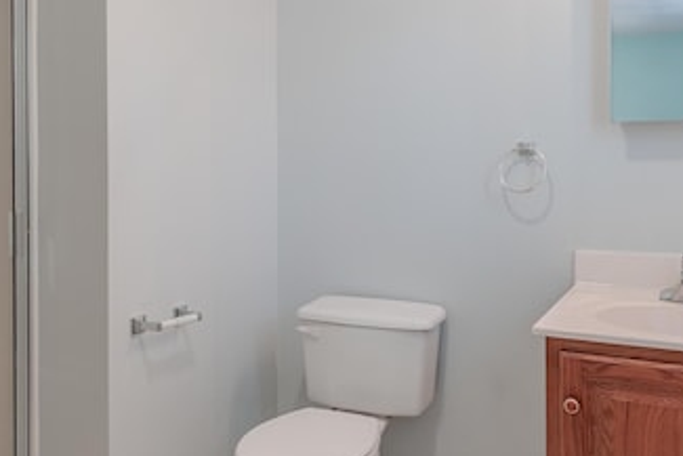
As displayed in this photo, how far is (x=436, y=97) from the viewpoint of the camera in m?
2.07

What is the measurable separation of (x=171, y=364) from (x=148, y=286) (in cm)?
27

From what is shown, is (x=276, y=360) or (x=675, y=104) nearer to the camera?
(x=675, y=104)

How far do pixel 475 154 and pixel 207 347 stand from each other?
3.53ft

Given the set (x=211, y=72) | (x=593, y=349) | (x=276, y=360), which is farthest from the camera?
(x=276, y=360)

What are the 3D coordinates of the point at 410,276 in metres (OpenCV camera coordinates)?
(0.24, 0.16, 2.17)

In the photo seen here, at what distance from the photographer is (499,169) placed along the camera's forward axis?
1983mm

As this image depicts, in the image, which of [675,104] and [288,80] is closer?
[675,104]

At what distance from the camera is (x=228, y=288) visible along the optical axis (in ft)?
7.27

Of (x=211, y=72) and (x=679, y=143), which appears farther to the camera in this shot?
(x=211, y=72)

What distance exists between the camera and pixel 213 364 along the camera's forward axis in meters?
2.19

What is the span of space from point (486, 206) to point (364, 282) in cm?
52

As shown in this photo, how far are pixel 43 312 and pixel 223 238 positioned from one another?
1.83ft

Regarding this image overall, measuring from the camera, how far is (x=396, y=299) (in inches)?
86.2

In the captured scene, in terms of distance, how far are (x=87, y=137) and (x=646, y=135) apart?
158 centimetres

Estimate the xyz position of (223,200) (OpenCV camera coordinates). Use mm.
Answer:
(-384, -98, 2180)

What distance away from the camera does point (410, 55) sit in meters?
2.10

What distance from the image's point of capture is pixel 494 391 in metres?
2.06

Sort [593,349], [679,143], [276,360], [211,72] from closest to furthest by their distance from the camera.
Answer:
1. [593,349]
2. [679,143]
3. [211,72]
4. [276,360]

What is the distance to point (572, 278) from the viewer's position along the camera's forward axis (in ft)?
6.25

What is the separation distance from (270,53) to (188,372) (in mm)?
1144

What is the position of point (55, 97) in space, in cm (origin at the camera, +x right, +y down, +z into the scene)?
(-79, -37, 186)

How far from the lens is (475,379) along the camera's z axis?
2091 mm
